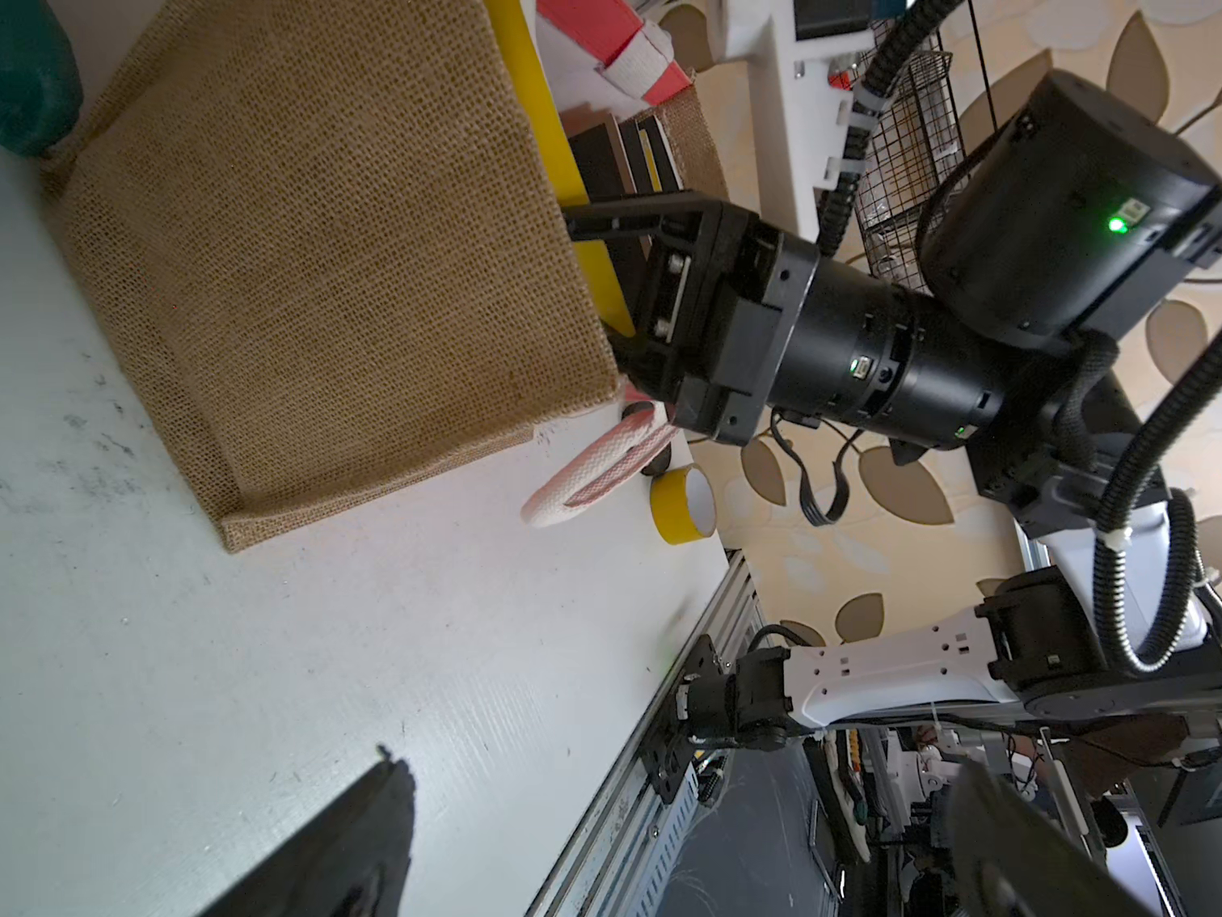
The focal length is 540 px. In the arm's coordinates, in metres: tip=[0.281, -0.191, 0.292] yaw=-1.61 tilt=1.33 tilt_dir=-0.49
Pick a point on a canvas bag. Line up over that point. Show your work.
Canvas bag: pixel (328, 251)
Where the gripper would land: (71, 838)
Error right in the image ≈ -0.055 m, after correcting for the viewing angle (in raw pixels, the point is right of the landing spot)
Error up in the image ≈ 0.159 m
Image right, in the arm's axes = (cos(yaw), sin(yaw)) = (cos(-1.61), sin(-1.61)) = (-0.039, -0.999)
Image up, in the arm's axes = (-sin(yaw), cos(yaw)) = (0.999, -0.039)
Move = error right * image right + error up * image up = -0.055 * (-0.039, -0.999) + 0.159 * (0.999, -0.039) = (0.161, 0.049) m
Target = tip + move = (0.281, -0.191) + (0.161, 0.049) = (0.442, -0.142) m
Length of the move = sqrt(0.161^2 + 0.049^2) = 0.168 m
Lined up before the move (within 0.02 m)? 0.168 >= 0.02, so no
